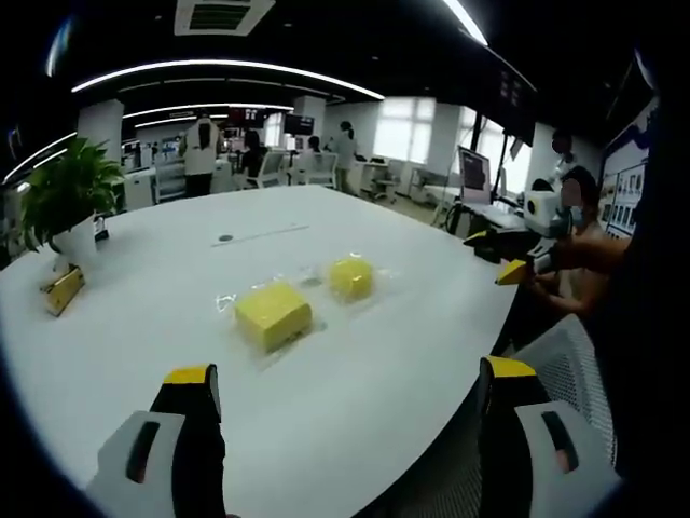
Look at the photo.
### What's the range from the camera to the larger block @ column 273, row 313 in cm?
27.2

### What's the depth to the smaller block @ column 350, row 277 in cm?
38.5

### Tell me the distance between the camera and the white table @ column 162, row 270. Report lengths in cm.
36.4

### The point at column 276, row 204 or the point at column 399, row 298, farther from camera?
point at column 276, row 204

### I need to know if the point at column 300, row 272 is closer than 97 cm to the camera. True or false?
true

### Give me the range from the camera to the point at column 404, row 360. Report lengths in cm.
27.8

